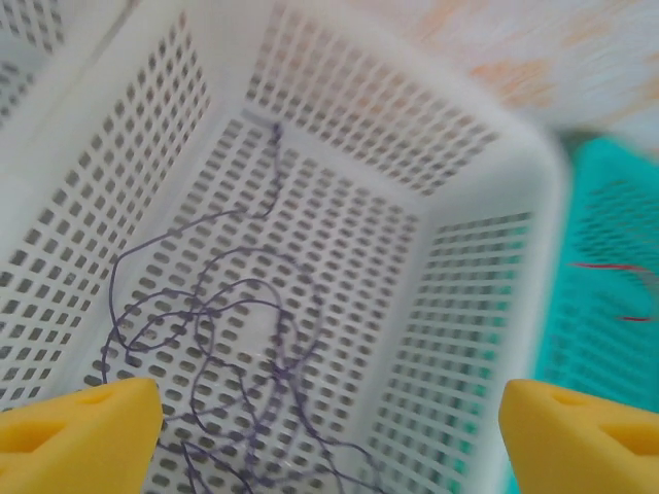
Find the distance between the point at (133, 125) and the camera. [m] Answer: About 0.216 m.
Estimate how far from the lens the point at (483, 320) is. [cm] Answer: The depth is 24.6 cm.
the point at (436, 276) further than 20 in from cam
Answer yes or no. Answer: no
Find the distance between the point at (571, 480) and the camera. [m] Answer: It's roughly 0.069 m from the lens.
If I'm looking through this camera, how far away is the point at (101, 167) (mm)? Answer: Depth: 203 mm.
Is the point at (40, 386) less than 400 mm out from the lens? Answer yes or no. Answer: yes
